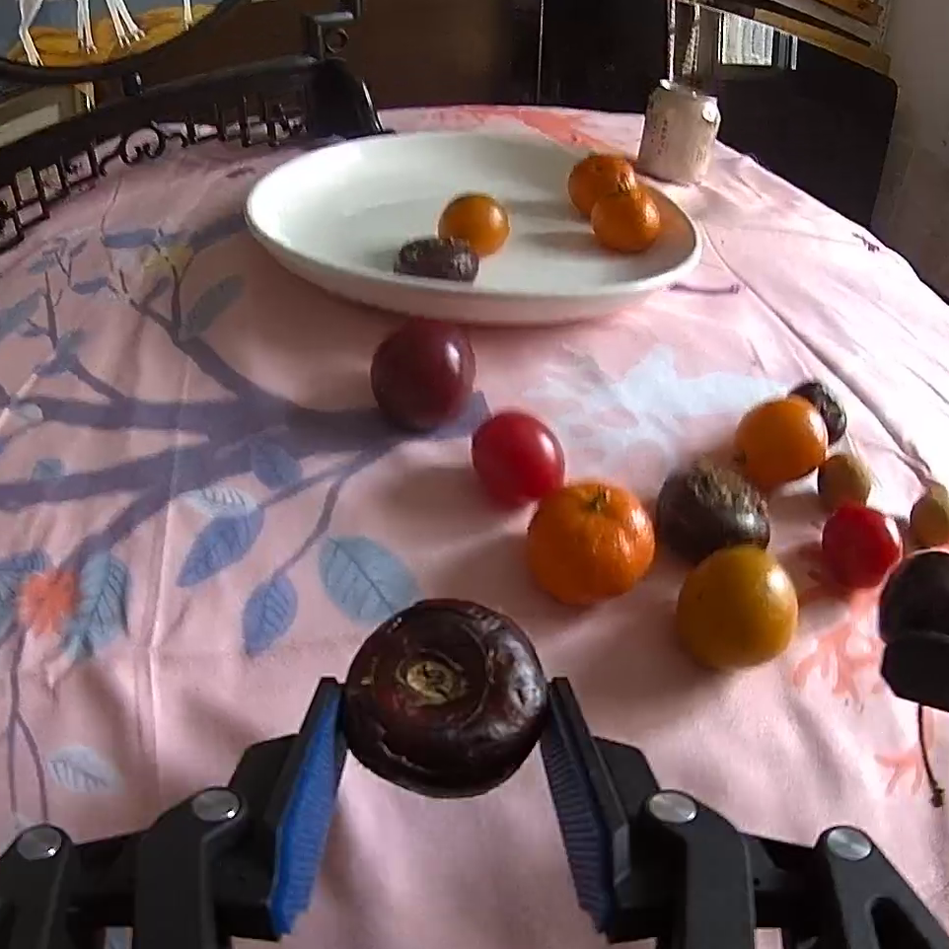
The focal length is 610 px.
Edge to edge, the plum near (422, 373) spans 4cm.
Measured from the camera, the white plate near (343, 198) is 34cm away.
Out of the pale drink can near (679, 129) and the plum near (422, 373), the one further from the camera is the pale drink can.
